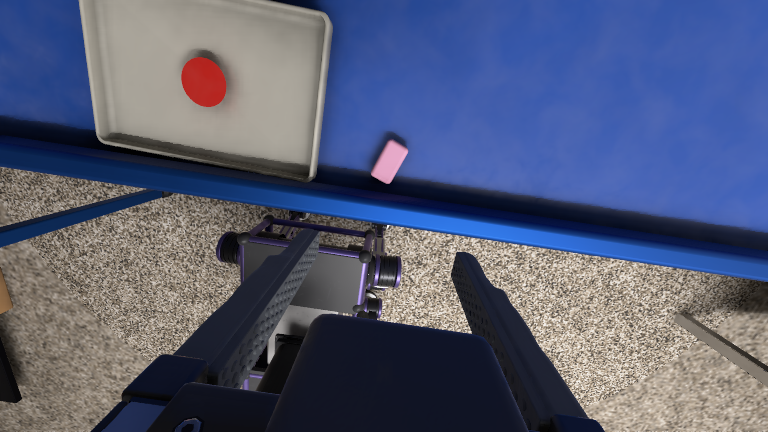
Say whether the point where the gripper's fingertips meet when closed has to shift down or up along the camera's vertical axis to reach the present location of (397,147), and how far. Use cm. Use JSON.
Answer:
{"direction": "up", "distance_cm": 10.2}

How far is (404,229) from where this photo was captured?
1.25 meters

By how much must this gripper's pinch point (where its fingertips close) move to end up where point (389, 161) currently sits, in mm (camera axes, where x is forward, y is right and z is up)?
(163, 5, 87)

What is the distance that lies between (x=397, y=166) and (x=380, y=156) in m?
0.02

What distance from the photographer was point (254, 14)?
0.984 ft

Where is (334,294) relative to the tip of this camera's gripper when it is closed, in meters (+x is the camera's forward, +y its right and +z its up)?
(0.555, -0.130, -0.181)

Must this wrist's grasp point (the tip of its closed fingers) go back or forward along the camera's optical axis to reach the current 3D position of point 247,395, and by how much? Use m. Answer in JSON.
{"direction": "back", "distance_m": 0.113}

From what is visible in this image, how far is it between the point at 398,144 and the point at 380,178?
45 mm

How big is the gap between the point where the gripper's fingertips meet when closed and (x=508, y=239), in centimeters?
21.6

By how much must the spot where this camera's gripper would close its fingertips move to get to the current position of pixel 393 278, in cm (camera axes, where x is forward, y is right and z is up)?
(59.8, 2.5, -14.9)

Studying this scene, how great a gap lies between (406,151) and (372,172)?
0.05 meters

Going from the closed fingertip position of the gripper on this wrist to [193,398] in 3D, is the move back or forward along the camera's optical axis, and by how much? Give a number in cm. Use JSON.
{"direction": "back", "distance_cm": 11.5}

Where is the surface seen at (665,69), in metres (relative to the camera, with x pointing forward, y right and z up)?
(0.307, 0.310, 0.161)

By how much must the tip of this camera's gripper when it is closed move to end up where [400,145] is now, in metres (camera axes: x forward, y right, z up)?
(0.159, 0.018, 0.105)

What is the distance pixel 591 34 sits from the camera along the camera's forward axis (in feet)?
0.98

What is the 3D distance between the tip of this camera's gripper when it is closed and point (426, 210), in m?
0.16

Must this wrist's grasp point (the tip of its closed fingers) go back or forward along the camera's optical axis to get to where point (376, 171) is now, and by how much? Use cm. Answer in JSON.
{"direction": "forward", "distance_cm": 16.7}

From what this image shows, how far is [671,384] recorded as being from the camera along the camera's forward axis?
146.6 centimetres

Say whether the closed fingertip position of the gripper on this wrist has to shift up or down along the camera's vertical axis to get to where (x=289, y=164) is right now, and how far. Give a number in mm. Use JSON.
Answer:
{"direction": "up", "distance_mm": 87}

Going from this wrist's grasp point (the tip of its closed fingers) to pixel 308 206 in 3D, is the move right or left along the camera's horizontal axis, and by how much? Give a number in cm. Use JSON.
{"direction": "left", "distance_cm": 8.9}
